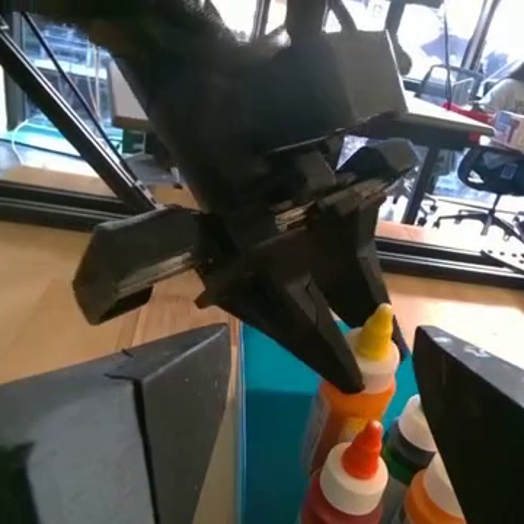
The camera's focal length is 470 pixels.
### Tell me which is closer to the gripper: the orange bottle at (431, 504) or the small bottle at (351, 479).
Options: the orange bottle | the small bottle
the small bottle

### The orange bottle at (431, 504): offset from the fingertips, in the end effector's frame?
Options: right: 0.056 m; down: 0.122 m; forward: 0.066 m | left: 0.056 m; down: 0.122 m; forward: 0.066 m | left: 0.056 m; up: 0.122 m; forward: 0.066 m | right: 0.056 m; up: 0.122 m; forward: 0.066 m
right: 0.056 m; down: 0.122 m; forward: 0.066 m

